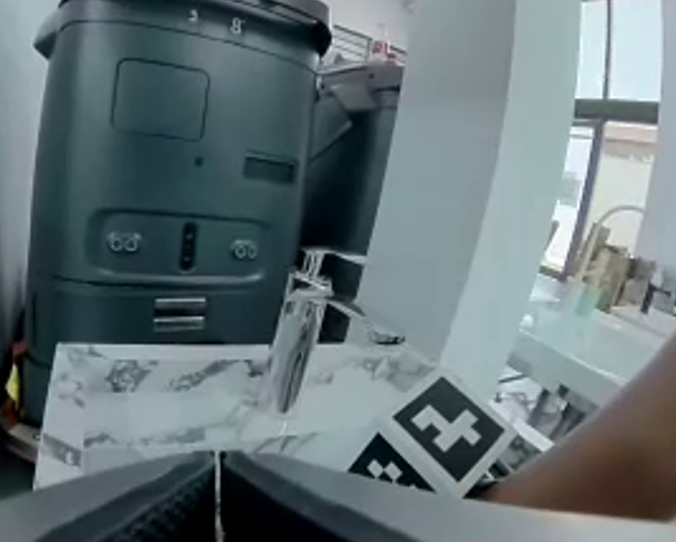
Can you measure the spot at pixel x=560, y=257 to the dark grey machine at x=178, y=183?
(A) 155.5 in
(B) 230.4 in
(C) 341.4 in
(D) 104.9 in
(B)

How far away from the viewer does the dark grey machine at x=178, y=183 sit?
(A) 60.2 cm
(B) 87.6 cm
(A)

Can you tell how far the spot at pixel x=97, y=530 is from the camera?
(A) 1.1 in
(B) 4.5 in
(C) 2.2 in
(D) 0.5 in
(C)

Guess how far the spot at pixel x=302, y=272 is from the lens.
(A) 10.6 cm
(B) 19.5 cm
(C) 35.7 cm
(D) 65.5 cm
(C)

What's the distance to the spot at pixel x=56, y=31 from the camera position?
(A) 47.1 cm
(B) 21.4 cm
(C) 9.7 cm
(A)

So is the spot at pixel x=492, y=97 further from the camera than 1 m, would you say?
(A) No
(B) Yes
(A)

